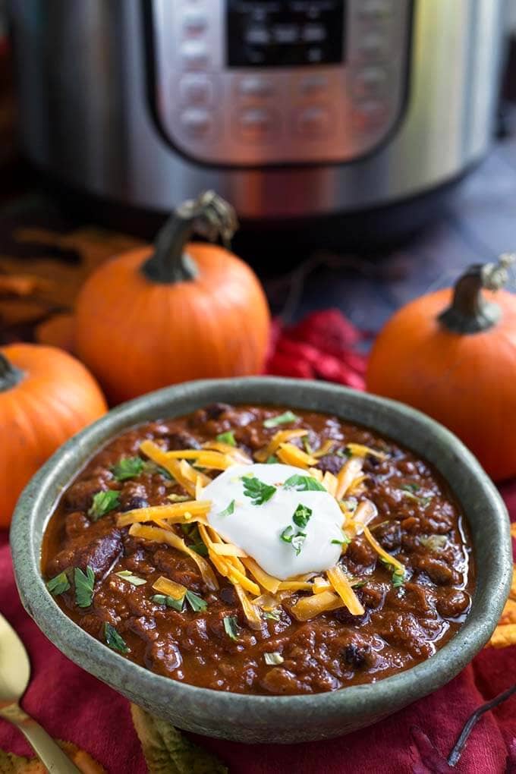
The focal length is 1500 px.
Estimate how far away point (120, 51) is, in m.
0.680
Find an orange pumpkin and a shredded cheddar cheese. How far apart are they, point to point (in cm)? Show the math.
Orange pumpkin: at (174, 308), depth ≈ 62.7 cm
Shredded cheddar cheese: at (345, 589), depth ≈ 46.6 cm
Gap across the image ≈ 11.4 cm
Depth gap = 62.7 - 46.6 = 16.1 cm
Total distance = √(gap across the image² + depth gap²) = √(11.4² + 16.1²) = 19.7 cm
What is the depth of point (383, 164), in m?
0.711
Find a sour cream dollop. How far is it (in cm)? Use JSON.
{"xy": [275, 519], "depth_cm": 48.0}
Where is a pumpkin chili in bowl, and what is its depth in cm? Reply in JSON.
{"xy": [262, 552], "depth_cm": 47.2}
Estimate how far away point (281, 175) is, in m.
0.703
